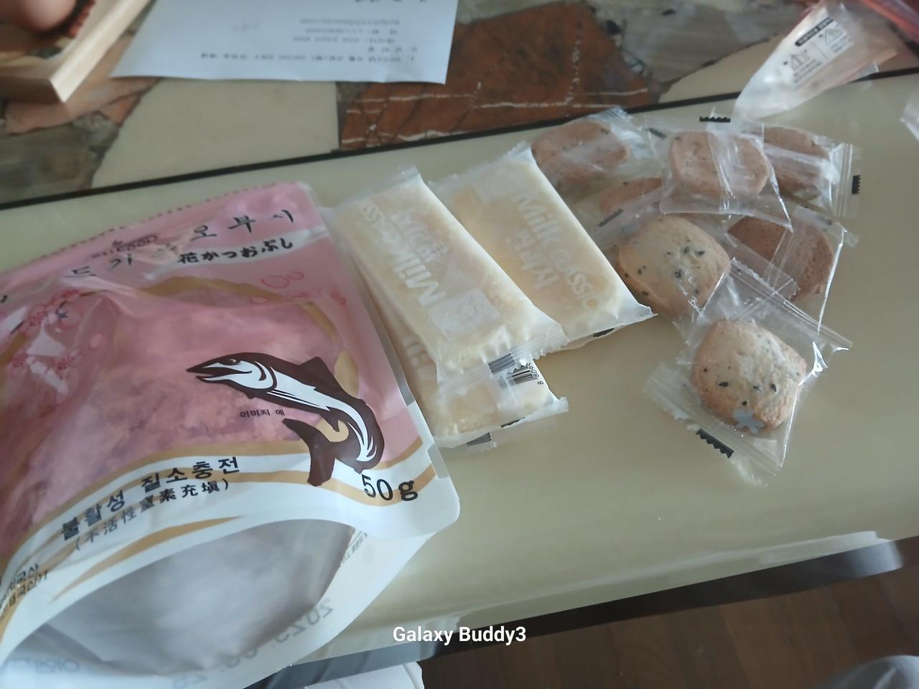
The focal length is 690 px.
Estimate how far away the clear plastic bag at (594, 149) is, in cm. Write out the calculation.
Edge pixels: (541, 170), (648, 133)
Physical span: about 6.1 cm
Span in the image = sqrt((648 - 541)^2 + (170 - 133)^2) = 113 px
Distance = focal length * physical span / span in the image = 690 * 6.1 / 113 = 37.2 cm
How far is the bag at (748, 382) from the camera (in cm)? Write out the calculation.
Edge pixels: (797, 307), (702, 436)
Physical span: about 6.8 cm
Span in the image = sqrt((797 - 702)^2 + (436 - 307)^2) = 160 px
Distance = focal length * physical span / span in the image = 690 * 6.8 / 160 = 29.3 cm
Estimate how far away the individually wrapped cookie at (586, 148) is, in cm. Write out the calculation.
Edge pixels: (541, 170), (648, 133)
Physical span: about 6.1 cm
Span in the image = sqrt((648 - 541)^2 + (170 - 133)^2) = 113 px
Distance = focal length * physical span / span in the image = 690 * 6.1 / 113 = 37.2 cm
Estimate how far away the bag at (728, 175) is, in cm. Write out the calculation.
Edge pixels: (658, 206), (790, 221)
Physical span: about 6.8 cm
Span in the image = sqrt((790 - 658)^2 + (221 - 206)^2) = 133 px
Distance = focal length * physical span / span in the image = 690 * 6.8 / 133 = 35.3 cm
